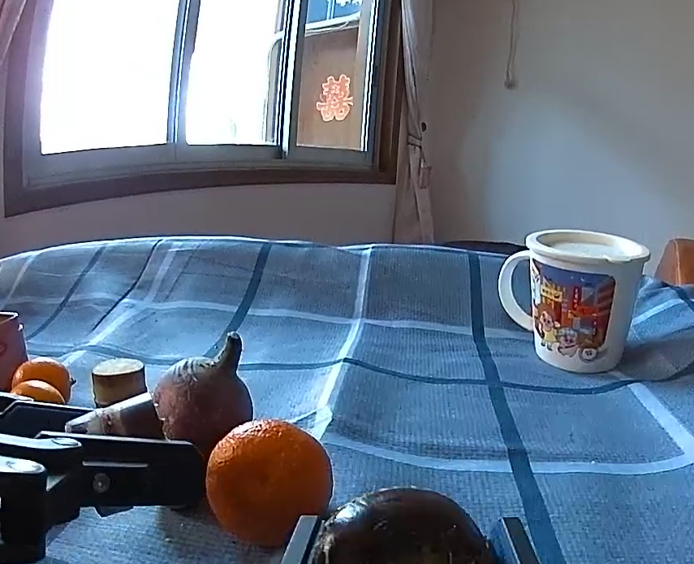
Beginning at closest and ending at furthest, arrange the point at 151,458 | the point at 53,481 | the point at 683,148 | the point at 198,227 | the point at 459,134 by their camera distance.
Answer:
the point at 53,481 < the point at 151,458 < the point at 198,227 < the point at 683,148 < the point at 459,134

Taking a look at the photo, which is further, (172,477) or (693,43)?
(693,43)

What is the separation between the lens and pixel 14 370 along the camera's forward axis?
0.30 metres

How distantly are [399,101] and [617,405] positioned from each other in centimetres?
233.8

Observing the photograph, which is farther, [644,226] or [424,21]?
[424,21]

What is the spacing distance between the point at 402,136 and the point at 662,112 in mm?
1279

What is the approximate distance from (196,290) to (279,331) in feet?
0.37

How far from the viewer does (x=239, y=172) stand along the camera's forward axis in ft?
5.67

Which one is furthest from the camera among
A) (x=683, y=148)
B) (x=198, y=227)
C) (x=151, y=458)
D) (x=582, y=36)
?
(x=582, y=36)

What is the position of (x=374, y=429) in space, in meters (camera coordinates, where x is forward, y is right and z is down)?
(0.250, 0.014, 0.076)

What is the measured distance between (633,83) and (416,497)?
251.2 centimetres

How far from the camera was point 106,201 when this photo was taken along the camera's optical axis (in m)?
1.34

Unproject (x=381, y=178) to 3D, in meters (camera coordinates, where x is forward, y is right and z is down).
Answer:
(2.398, 0.159, -0.509)

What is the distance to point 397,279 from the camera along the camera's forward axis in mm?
460

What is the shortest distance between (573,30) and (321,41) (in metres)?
1.21

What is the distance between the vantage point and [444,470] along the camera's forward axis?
21.8cm

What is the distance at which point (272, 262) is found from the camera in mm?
489

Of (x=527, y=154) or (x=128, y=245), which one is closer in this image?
(x=128, y=245)

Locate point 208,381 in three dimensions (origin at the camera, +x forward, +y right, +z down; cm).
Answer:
(21.6, -6.3, 4.2)

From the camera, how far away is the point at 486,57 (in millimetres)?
2403

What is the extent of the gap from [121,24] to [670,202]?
7.559ft

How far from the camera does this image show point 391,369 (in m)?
0.33

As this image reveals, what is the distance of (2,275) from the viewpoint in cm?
52.1
